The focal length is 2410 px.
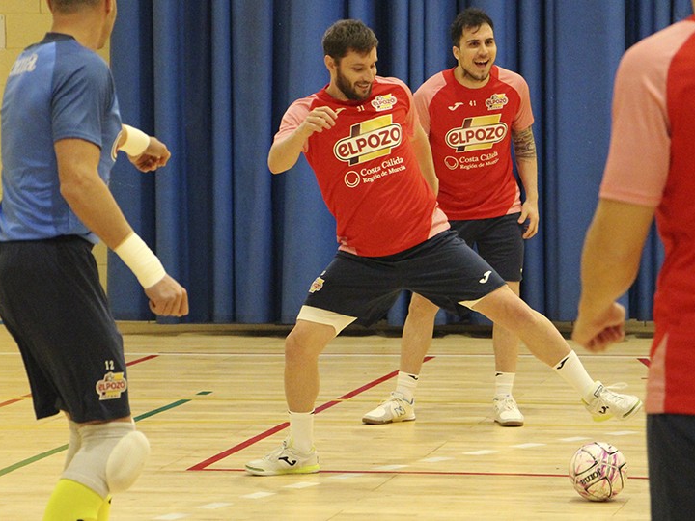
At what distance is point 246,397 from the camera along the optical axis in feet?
42.2

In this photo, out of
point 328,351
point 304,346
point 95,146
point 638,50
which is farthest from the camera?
point 328,351

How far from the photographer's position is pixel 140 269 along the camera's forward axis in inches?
222

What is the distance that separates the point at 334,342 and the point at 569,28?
279 cm

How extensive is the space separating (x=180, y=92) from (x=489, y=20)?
614 cm

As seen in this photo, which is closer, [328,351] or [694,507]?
[694,507]

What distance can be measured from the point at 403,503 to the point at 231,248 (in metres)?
9.46

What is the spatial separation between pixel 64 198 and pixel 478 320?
11894mm

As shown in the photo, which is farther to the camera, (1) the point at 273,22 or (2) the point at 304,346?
(1) the point at 273,22

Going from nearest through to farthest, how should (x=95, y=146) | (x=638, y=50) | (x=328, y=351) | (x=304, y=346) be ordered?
(x=638, y=50) < (x=95, y=146) < (x=304, y=346) < (x=328, y=351)

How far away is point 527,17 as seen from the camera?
1689 centimetres

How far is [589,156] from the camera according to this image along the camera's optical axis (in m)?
16.8

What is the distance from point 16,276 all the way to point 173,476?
3.71m

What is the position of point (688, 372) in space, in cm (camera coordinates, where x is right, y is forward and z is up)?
(50, 353, -17)

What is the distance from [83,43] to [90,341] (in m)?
0.72

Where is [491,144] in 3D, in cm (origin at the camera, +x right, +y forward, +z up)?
(74, 1227, 59)

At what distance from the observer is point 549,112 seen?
1696 cm

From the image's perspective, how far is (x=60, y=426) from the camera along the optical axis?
37.3 feet

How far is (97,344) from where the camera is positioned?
567 centimetres

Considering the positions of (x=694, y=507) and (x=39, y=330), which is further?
(x=39, y=330)

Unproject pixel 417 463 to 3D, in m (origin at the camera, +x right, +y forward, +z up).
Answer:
(0.28, 9.60, -0.81)

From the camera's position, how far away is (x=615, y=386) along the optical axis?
515 inches

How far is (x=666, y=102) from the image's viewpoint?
3467mm
